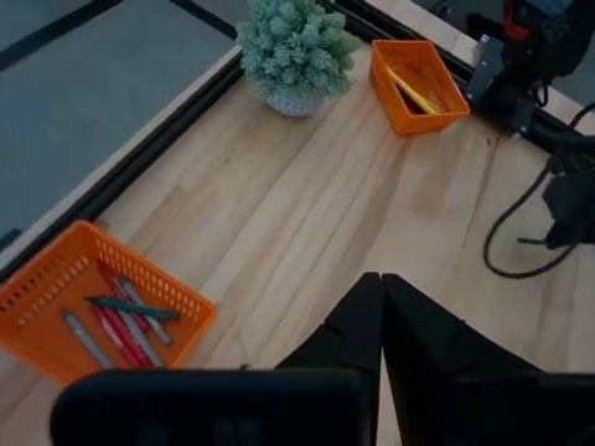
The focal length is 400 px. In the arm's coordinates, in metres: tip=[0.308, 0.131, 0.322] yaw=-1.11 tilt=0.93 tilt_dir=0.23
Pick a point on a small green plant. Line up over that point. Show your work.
Small green plant: at (295, 42)
Going straight down, the gripper lands at: (262, 423)
Offset right in the image ~ -0.018 m, after correcting for the viewing angle (in raw pixels, the point is right of the landing spot)
Offset up in the image ~ 0.382 m
Image right, in the arm's axes = (cos(yaw), sin(yaw)) = (cos(-1.11), sin(-1.11)) = (0.445, -0.896)
Image up, in the arm's axes = (-sin(yaw), cos(yaw)) = (0.896, 0.445)
Move = offset right * image right + offset up * image up = -0.018 * (0.445, -0.896) + 0.382 * (0.896, 0.445) = (0.334, 0.186) m
New position = tip + move = (0.308, 0.131) + (0.334, 0.186) = (0.642, 0.317) m
Length of the move = sqrt(0.334**2 + 0.186**2) = 0.382 m
Lined up before the move (within 0.02 m)? 0.382 >= 0.02, so no
